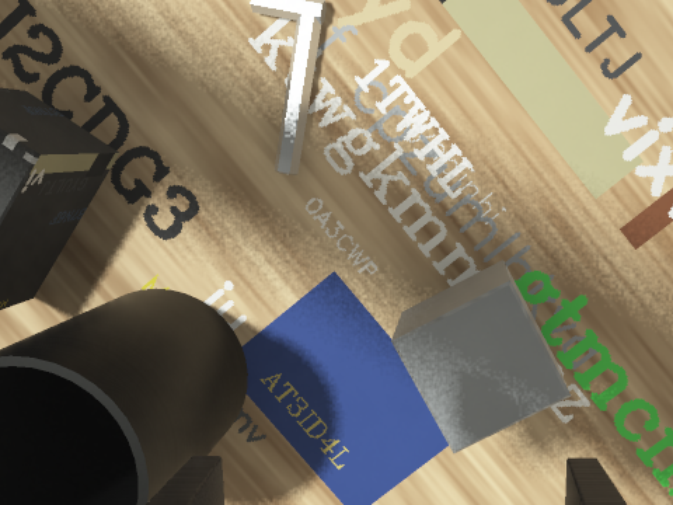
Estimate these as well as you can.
Query: What's the fingertip-to-target distance if the target is the cube at pixel <478, 358>? A rough figure will do.
Result: About 4 in.
Query: Vertically, in the tool's frame, how far is it from the tool tip's line to the hex key at pixel <297, 73>? A rough figure will do.
Result: Up: 4 in.
Query: Which one's closer to the fingers, the spot at pixel <640, 282> or the mug at pixel <138, 375>?
Result: The mug at pixel <138, 375>.
Query: How far do the fingertips need to slide left or right to match up with the spot at pixel <131, 94>? A rough figure will do.
Result: Left: 5 in.
Query: Depth to the spot at pixel <131, 94>, please. A rough figure will do.
Result: About 11 in.
